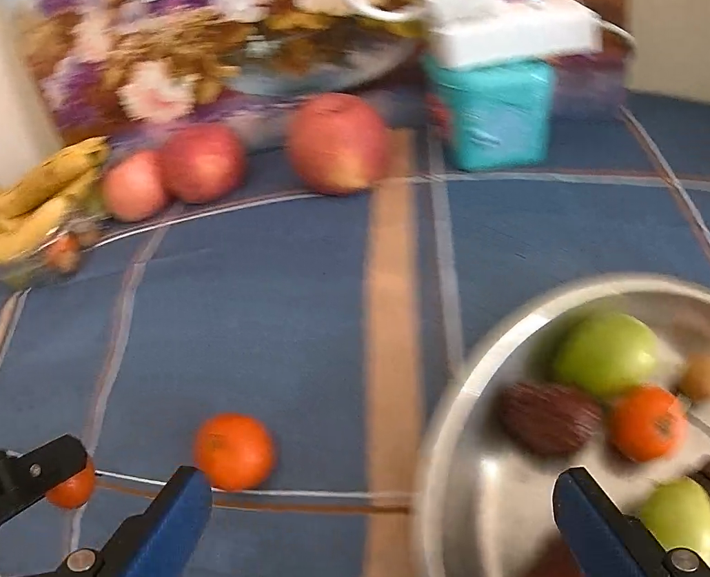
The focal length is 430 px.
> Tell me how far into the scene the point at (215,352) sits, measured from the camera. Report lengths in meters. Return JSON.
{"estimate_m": 0.246}
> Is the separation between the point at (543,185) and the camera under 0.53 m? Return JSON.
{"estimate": true}
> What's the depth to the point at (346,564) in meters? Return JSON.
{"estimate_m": 0.159}
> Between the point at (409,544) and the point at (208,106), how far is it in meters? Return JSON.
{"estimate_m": 0.384}
